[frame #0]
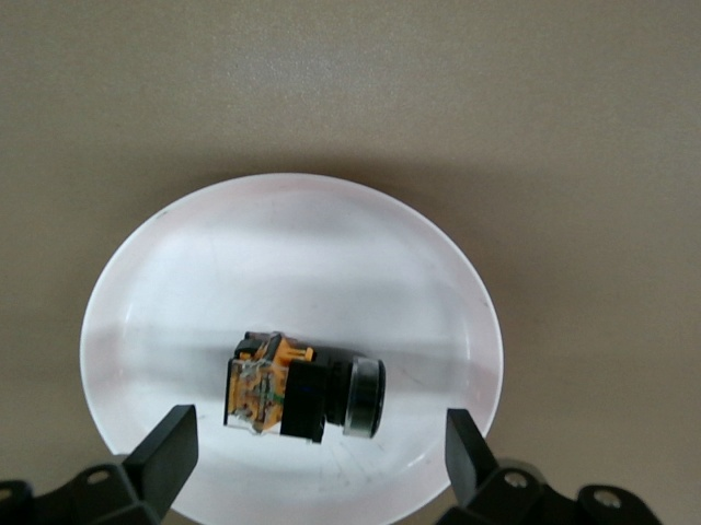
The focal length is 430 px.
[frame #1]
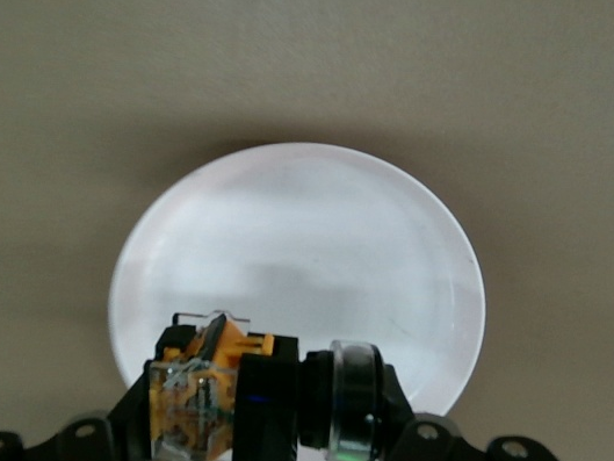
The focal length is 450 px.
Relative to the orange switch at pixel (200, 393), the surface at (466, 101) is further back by 90 mm.
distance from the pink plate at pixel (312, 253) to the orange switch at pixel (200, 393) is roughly 117 mm
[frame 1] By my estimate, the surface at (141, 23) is 197 mm from the camera.
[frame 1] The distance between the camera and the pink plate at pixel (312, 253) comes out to 229 mm.
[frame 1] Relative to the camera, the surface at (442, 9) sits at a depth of 199 mm.
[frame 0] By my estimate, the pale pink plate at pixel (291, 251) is 187 mm from the camera.
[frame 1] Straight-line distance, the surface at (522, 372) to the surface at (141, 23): 267 mm.
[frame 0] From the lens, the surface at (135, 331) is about 192 mm away.
